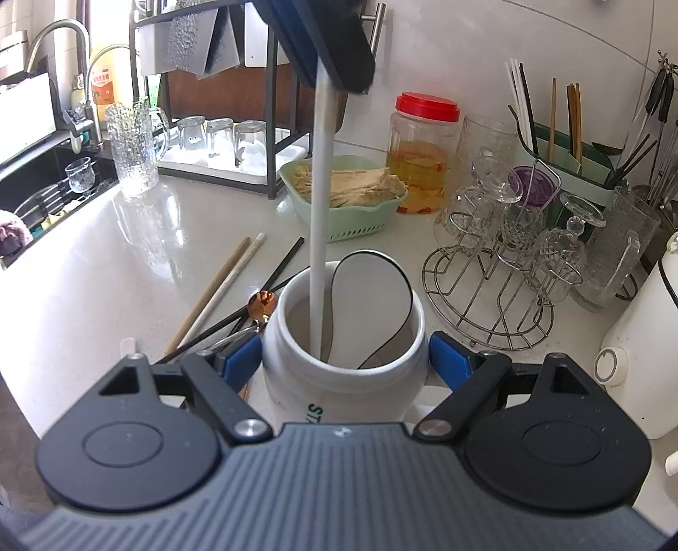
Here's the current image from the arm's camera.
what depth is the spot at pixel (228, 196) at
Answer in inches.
Looks like 17.3in.

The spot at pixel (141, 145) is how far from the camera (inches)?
16.0in.

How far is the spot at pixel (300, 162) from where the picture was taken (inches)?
15.9in or so.

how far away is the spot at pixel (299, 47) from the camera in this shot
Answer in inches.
Looks like 3.3in.

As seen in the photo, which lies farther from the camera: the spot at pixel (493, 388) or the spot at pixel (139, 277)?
That would be the spot at pixel (139, 277).

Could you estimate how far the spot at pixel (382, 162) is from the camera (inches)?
I'd estimate 20.9in.

